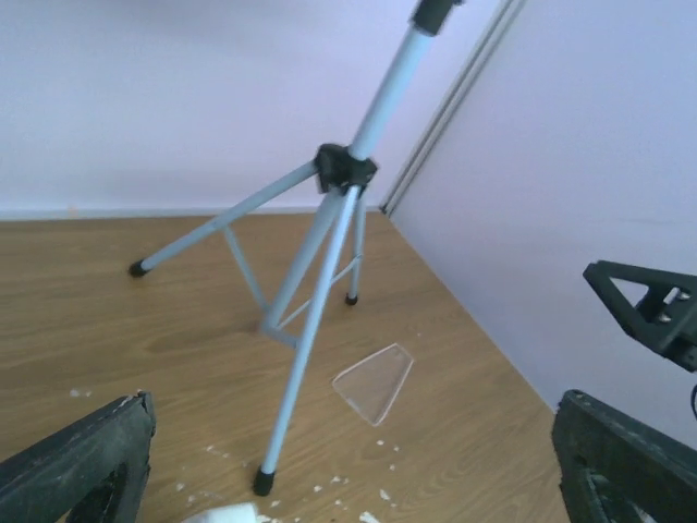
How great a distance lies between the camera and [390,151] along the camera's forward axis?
0.875m

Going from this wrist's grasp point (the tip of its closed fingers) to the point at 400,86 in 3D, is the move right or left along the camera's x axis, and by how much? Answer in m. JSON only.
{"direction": "right", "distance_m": 0.042}

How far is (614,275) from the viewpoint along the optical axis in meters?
0.347

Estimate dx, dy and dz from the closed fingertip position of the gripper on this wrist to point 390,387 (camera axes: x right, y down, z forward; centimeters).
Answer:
(6.0, 13.5, 50.0)

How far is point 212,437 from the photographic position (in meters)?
0.440

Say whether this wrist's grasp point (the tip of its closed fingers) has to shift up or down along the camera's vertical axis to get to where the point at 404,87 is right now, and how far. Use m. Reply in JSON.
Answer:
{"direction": "up", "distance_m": 0.178}

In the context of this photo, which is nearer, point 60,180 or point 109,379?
point 109,379

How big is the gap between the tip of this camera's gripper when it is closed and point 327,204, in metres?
0.317

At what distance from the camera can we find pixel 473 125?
828 mm

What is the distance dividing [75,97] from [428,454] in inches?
23.79

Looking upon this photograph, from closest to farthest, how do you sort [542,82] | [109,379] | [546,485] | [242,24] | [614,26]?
[109,379]
[242,24]
[546,485]
[614,26]
[542,82]

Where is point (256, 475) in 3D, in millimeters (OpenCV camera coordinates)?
(-92, 212, 431)

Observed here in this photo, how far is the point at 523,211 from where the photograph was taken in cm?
77.3

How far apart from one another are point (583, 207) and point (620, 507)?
718mm

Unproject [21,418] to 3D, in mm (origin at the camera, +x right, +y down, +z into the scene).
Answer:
(-291, 137, 378)

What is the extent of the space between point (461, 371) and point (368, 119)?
0.464 metres

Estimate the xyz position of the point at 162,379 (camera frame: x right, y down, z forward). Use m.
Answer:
(-0.200, 0.123, 0.461)

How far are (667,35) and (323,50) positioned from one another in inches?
18.91

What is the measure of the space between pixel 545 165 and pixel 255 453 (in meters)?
0.644

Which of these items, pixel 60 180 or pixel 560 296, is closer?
pixel 60 180

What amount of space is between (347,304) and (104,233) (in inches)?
14.21

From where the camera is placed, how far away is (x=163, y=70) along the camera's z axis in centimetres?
51.9

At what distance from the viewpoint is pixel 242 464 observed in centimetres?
43.3

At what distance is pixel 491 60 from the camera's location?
2.569ft

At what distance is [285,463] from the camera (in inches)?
17.83

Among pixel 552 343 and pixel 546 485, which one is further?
pixel 552 343

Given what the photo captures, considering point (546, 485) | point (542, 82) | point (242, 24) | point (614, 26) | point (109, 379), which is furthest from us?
point (542, 82)
